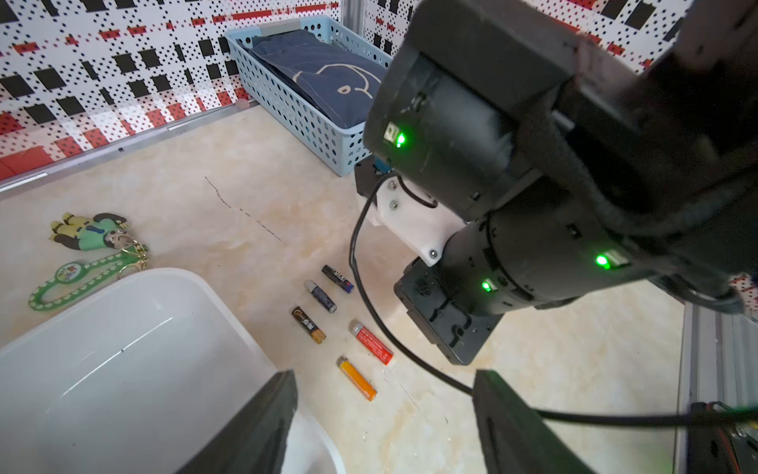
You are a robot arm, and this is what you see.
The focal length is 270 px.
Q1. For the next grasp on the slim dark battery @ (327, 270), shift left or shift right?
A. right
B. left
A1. B.

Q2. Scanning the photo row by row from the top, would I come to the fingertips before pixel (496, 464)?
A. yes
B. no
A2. A.

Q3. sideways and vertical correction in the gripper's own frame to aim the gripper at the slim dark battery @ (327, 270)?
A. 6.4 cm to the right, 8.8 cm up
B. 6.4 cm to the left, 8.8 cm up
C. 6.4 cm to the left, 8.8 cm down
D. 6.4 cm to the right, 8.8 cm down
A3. C.

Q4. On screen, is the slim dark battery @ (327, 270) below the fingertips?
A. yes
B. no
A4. B.

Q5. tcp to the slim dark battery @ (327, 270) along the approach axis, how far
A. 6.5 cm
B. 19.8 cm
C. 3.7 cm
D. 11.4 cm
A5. B.

